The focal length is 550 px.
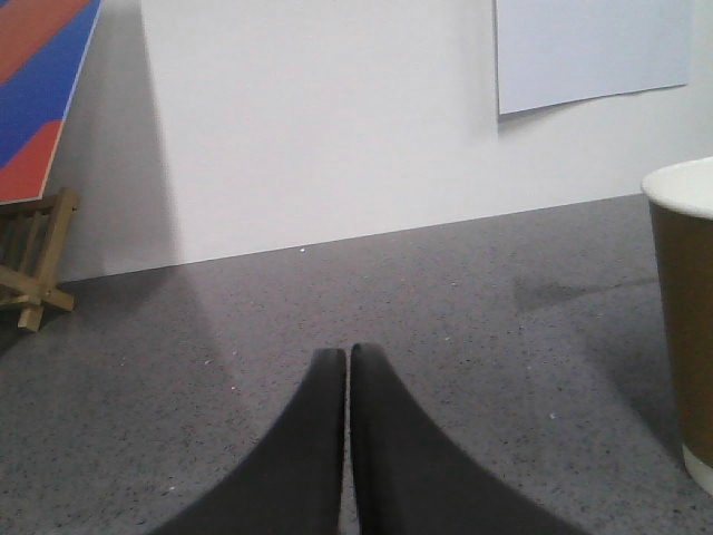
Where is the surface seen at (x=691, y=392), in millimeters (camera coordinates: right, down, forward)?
(143, 61, 227)

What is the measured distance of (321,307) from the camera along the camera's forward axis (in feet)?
1.59

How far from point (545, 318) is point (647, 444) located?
140mm

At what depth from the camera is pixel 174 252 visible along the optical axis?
69.4 cm

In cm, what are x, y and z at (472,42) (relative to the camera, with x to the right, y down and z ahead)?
(13.9, -21.5, 59.0)

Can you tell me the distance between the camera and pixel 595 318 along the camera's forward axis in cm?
38.4

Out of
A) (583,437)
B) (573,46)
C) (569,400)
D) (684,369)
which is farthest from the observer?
(573,46)

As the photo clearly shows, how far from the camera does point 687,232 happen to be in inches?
7.84

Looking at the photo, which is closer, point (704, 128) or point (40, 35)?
point (40, 35)

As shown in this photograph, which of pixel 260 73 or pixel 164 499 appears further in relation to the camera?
pixel 260 73

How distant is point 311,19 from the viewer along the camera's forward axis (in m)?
0.59

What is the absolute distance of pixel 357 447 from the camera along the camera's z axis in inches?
4.02

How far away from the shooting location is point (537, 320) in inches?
15.54

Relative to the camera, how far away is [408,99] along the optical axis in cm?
61.4

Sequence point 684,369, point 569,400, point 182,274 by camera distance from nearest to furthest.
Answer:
point 684,369 < point 569,400 < point 182,274

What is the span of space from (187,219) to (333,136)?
0.682 ft

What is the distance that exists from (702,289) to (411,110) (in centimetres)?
44.9

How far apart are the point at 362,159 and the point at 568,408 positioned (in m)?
0.40

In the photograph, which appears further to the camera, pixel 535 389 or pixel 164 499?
pixel 535 389

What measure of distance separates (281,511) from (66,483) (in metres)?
0.31

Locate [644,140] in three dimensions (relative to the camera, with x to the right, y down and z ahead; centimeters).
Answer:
(33.4, -11.4, 61.2)

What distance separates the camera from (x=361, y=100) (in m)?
0.62

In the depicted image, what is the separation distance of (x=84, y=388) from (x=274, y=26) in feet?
1.34
